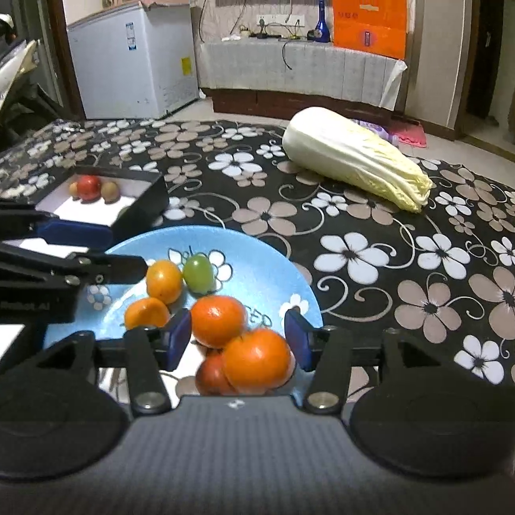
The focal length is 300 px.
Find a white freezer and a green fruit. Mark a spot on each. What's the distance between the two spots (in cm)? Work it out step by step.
White freezer: pixel (132, 54), depth ≈ 151.0 cm
Green fruit: pixel (196, 270), depth ≈ 23.3 cm
Offset across the image ≈ 138.6 cm
Depth offset = 151.0 - 23.3 = 127.7 cm
Total distance = √(offset across the image² + depth offset²) = √(138.6² + 127.7²) = 188.5 cm
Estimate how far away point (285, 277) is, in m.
0.222
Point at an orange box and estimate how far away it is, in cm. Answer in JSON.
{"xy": [366, 25], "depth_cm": 110.4}
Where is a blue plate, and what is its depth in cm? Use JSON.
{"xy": [251, 272], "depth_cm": 24.2}
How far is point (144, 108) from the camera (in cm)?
178.6
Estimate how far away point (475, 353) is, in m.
0.176
